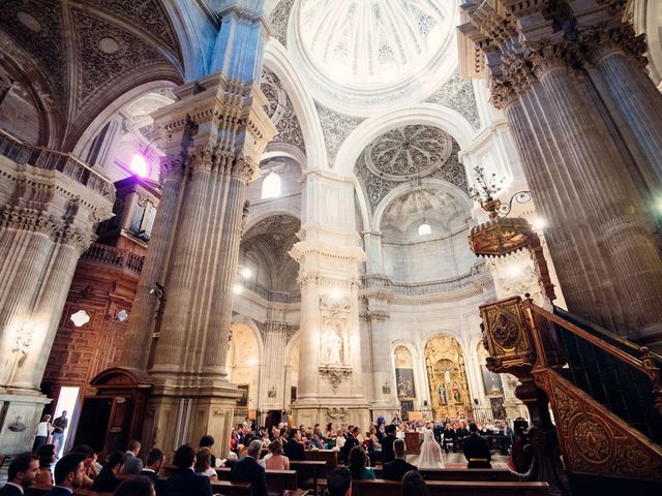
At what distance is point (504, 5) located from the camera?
5984 mm

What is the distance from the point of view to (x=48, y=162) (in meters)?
10.7

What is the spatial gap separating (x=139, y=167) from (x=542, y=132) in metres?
16.4

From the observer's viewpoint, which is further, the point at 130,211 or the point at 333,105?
the point at 333,105

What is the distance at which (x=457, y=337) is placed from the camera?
1884cm

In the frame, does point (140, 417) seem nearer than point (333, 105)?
Yes

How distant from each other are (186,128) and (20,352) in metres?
7.13

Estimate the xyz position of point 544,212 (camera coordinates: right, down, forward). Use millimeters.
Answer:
(3087, -516, 5051)

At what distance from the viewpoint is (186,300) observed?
612 cm

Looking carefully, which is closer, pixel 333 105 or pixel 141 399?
pixel 141 399

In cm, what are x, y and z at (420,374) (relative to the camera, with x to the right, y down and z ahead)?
(482, 683, 1883)

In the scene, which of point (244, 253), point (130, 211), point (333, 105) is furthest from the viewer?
point (244, 253)

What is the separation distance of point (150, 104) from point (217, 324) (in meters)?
13.3

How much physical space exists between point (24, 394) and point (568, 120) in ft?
41.6

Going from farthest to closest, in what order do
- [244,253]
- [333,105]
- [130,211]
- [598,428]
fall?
[244,253]
[333,105]
[130,211]
[598,428]

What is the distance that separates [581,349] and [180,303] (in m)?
5.79

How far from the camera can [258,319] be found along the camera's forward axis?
1995cm

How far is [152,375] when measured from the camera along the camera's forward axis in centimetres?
556

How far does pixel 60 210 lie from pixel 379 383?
14077 millimetres

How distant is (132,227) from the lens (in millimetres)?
13703

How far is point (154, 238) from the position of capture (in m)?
6.87

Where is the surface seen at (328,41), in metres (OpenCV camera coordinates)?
(-0.14, -11.01, 18.64)

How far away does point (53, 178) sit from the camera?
34.0 ft
